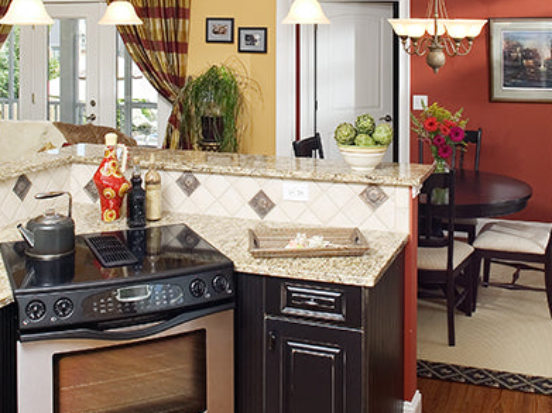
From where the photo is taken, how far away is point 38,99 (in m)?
8.73

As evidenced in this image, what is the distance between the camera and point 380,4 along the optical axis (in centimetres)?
740

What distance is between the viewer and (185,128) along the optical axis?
311 inches

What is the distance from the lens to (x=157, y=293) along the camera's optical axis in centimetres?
252

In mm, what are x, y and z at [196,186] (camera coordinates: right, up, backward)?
(-343, 85, -3568)

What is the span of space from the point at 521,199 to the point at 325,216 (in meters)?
1.96

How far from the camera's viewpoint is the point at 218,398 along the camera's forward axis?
105 inches

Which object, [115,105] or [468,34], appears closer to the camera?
[468,34]

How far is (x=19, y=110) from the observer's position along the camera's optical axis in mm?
8890

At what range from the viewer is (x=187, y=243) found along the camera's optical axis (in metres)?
2.96

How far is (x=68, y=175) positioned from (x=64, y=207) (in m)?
0.17

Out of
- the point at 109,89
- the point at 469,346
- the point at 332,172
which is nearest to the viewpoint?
the point at 332,172

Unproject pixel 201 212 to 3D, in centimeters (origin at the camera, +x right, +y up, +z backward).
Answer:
(-32, -3, -356)

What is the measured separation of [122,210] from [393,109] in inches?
178

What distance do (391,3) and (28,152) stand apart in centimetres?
344

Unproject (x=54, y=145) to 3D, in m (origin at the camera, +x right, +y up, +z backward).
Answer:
(-1.63, 0.45, -6.09)

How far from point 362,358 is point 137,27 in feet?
20.2

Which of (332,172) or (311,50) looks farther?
(311,50)

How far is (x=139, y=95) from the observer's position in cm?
833

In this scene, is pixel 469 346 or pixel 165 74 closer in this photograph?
pixel 469 346

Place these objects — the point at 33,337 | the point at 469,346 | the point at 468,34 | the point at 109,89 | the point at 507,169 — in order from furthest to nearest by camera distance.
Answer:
the point at 109,89 > the point at 507,169 > the point at 468,34 > the point at 469,346 > the point at 33,337

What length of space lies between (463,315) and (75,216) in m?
2.57

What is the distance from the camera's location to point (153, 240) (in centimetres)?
302
